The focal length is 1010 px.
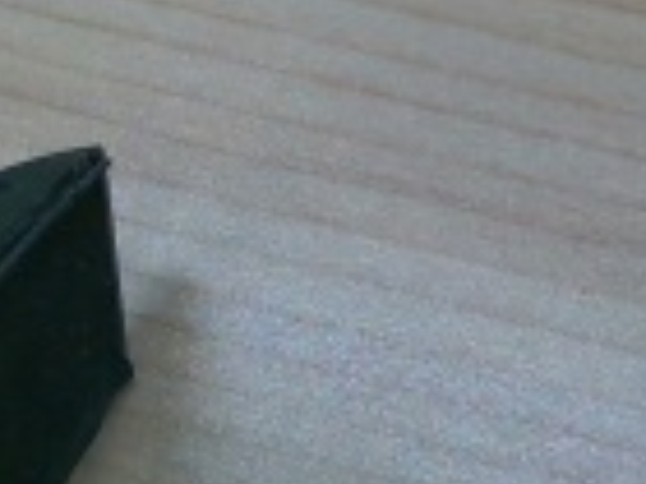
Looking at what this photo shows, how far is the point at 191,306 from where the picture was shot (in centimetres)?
10.6

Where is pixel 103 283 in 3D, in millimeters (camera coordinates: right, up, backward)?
(-18, -3, -86)

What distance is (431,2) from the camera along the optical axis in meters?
0.116

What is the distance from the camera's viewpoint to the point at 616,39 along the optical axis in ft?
0.365

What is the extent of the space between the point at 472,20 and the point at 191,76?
33 millimetres

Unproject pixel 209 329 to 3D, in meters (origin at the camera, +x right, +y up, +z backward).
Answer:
(-0.011, -0.008, -0.104)

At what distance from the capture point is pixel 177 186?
0.364 feet

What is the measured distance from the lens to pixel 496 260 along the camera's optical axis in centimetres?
10.3

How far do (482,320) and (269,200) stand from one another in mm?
26

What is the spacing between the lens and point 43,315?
0.254ft

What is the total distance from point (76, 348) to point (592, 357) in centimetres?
4.8

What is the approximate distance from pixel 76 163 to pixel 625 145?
0.188 ft

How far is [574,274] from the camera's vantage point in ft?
0.333

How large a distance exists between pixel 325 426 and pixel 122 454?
0.063 ft

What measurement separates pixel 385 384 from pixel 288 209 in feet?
0.071

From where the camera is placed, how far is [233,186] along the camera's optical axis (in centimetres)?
11.0

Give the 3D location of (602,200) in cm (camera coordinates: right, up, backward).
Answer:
(3.0, 0.4, -10.4)

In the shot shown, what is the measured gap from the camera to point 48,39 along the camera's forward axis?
120 millimetres
